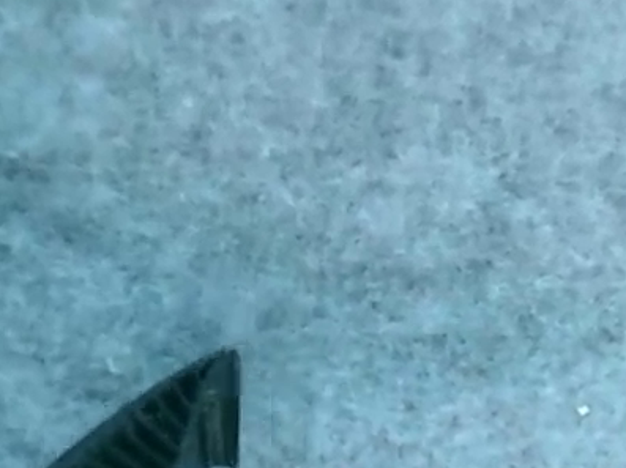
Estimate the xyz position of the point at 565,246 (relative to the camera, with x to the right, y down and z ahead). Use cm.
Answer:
(4.3, 0.2, 12.4)

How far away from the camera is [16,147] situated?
0.347 feet

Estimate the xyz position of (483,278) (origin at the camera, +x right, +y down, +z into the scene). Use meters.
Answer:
(0.029, 0.008, 0.121)

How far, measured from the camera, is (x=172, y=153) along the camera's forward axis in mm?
110

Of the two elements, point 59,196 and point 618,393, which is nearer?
point 59,196

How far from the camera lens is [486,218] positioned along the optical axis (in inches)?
4.75

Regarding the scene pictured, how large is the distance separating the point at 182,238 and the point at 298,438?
3.9 cm

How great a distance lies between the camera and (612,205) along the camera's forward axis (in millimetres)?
125

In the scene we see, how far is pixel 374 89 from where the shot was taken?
0.379ft

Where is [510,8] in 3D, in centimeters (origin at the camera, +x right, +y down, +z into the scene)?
(3.2, -3.7, 11.8)

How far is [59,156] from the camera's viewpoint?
10.7 centimetres

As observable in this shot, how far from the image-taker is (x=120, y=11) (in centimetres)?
10.7

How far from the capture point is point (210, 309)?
11.4 centimetres

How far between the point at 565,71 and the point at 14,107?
88mm

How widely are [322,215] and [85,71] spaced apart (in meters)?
0.043

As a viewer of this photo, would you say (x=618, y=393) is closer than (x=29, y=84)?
No

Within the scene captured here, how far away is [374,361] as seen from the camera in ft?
0.392

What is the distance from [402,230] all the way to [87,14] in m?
0.060

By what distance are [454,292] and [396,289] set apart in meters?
0.010
